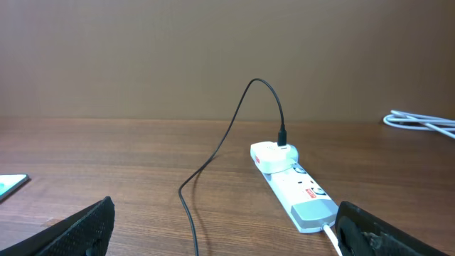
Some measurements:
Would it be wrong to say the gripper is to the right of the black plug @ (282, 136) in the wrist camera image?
yes
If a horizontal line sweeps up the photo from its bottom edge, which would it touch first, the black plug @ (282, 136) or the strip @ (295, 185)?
the strip
